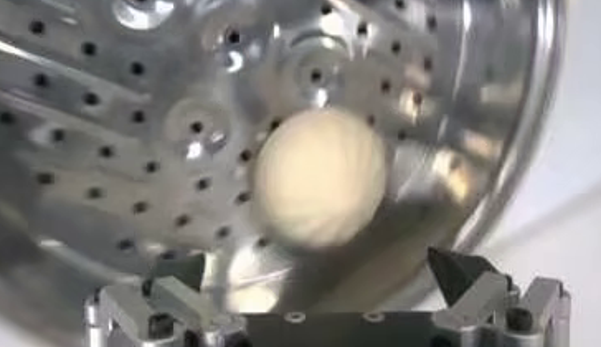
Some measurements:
Query: The surface at column 360, row 66 further away than the basket at column 96, row 5?
(1) No (2) Yes
Result: 2
Query: Find out if the surface at column 18, row 283 is farther than 0.4 m from the camera
(1) Yes (2) No
Result: 2
Query: For this image, determine the depth of the baozi at column 322, row 177.
(1) 0.088 m (2) 0.051 m (3) 0.152 m (4) 0.262 m
Result: 4
Query: Compare the depth of the surface at column 12, row 189 and the surface at column 585, row 88. Which is farther?
(1) the surface at column 585, row 88 (2) the surface at column 12, row 189
Result: 1
Query: The surface at column 372, row 288 is how far from the camera?
(1) 0.289 m (2) 0.206 m
Result: 1
Query: From where this photo was taken, how far away is the surface at column 476, row 88?
(1) 0.607 m (2) 0.162 m (3) 0.313 m (4) 0.083 m
Result: 3
